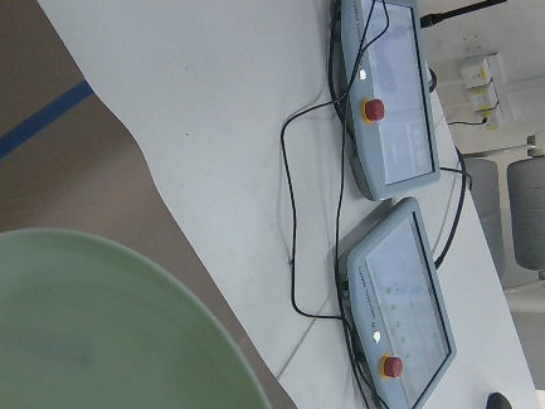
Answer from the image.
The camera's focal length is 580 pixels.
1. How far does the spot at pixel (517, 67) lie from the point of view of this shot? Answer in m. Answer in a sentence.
The spot at pixel (517, 67) is at a depth of 2.299 metres.
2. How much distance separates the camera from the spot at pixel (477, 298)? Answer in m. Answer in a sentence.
The spot at pixel (477, 298) has a depth from the camera of 1.164 metres.
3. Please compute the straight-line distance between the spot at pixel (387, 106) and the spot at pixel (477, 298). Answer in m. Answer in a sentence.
Measured in 3D, the distance from the spot at pixel (387, 106) to the spot at pixel (477, 298) is 0.506 metres.
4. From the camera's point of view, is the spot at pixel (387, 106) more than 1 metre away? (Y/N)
N.
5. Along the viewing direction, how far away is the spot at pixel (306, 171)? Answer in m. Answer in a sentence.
The distance between the camera and the spot at pixel (306, 171) comes out to 0.756 metres.
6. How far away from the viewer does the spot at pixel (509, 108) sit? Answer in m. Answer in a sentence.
The camera is separated from the spot at pixel (509, 108) by 2.413 metres.
